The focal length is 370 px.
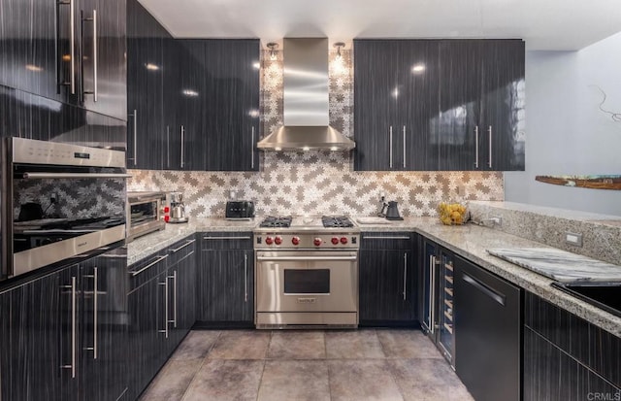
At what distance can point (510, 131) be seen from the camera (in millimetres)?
3455

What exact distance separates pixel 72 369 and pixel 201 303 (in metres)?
1.82

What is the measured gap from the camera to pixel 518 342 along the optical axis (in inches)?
63.1

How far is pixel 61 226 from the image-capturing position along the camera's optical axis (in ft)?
4.52

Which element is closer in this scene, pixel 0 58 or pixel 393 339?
pixel 0 58

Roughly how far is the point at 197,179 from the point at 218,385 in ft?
6.95

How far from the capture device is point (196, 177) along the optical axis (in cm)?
389

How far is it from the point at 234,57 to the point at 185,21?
1.69 feet

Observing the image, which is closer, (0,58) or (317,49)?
(0,58)

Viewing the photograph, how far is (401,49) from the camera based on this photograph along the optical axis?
348cm

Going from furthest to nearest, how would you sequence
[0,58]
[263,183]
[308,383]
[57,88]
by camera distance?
[263,183]
[308,383]
[57,88]
[0,58]

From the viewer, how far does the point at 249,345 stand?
302cm

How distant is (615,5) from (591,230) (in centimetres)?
199

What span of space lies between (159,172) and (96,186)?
232 cm

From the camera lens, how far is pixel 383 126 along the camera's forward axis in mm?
3496

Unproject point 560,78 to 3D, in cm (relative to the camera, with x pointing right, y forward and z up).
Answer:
(259, 389, 127)

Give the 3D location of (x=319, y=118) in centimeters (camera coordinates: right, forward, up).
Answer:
(9, 352, 77)

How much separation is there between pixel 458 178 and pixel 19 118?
11.8 ft

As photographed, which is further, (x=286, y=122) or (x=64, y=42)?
(x=286, y=122)

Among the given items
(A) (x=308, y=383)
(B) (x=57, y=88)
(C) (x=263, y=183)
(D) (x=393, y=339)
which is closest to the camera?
(B) (x=57, y=88)

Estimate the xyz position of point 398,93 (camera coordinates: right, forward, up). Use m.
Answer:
(0.82, 3.49, 0.99)

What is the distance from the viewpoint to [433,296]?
9.20ft

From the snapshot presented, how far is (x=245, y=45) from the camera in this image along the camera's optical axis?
3.48 m
